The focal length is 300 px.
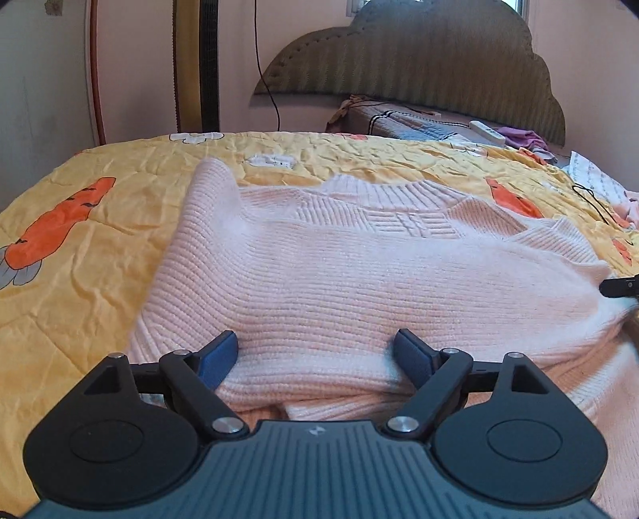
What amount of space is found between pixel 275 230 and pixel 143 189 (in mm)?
194

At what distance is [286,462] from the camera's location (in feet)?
0.16

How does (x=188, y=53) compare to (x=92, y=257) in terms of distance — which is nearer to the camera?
(x=92, y=257)

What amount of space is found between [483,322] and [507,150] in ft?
2.27

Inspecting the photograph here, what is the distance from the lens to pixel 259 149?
0.44 meters

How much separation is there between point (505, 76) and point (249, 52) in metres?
1.36

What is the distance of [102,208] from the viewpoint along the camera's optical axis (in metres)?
0.27

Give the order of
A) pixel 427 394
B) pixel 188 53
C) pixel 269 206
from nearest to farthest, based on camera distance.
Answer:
pixel 427 394, pixel 269 206, pixel 188 53

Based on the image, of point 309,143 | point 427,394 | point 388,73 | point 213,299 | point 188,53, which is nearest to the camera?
point 427,394

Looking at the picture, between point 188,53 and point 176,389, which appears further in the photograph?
point 188,53

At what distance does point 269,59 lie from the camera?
3.334ft

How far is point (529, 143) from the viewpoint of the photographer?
2.860 ft

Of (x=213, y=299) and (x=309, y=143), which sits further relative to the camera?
(x=309, y=143)

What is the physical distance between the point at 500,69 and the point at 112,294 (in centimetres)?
186.9

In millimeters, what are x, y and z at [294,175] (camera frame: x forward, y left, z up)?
(347, 26, 109)

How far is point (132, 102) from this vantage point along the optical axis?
986 mm

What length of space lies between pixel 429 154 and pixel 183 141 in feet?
1.51

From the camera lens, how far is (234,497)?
0.128ft

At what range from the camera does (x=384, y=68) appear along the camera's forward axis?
111.0 cm

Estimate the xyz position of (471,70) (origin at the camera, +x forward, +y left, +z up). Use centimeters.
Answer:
(114.4, -79.8, 101.0)

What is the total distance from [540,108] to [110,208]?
7.242 ft

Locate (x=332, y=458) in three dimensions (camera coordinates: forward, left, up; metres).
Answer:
(0.050, -0.003, -0.038)

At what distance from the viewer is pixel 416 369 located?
0.379 ft
